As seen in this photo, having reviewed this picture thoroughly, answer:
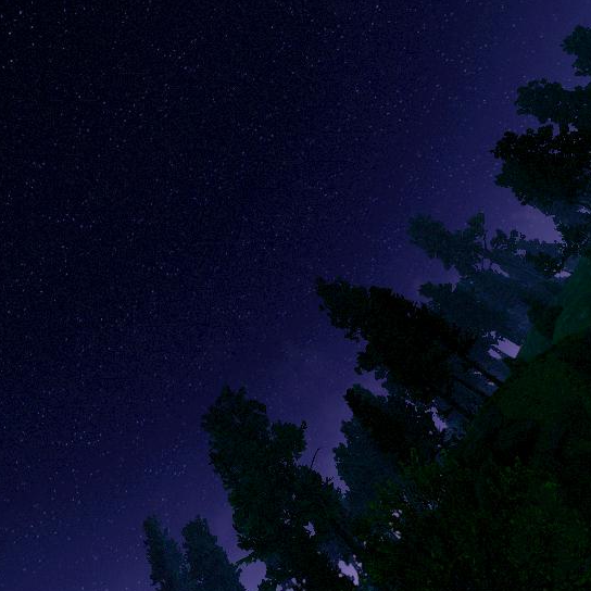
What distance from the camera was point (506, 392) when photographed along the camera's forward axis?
27.6 metres

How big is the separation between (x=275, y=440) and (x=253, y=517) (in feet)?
52.2

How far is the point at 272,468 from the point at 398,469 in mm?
28806

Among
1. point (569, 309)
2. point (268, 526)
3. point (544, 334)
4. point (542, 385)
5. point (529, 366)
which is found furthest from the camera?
point (268, 526)

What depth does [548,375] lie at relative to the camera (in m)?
24.5

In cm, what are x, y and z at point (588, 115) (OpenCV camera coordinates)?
(6344, -3892, 7371)

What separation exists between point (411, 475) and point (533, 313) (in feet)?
264

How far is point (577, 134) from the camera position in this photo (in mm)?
43952

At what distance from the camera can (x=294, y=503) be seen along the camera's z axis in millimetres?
72444

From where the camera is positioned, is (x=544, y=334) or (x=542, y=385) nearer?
(x=542, y=385)

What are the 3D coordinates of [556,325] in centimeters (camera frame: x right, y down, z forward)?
(4799, 544, 6295)

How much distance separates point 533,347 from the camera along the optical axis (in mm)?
74479

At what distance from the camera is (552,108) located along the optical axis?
7843 cm

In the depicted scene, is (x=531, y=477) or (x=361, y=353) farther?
(x=361, y=353)

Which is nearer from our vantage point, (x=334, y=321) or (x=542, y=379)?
(x=542, y=379)

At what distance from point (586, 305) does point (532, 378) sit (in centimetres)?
4278

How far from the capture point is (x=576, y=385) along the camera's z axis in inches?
879

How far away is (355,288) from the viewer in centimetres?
7247

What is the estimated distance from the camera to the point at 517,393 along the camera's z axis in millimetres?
26130

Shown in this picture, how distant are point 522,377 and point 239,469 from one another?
208ft

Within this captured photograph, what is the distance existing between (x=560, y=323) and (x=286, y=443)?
57619 mm

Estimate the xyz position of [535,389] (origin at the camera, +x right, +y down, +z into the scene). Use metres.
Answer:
(17.15, 6.70, 24.60)

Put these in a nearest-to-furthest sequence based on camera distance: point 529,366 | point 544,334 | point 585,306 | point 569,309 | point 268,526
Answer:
point 529,366 < point 585,306 < point 569,309 < point 544,334 < point 268,526
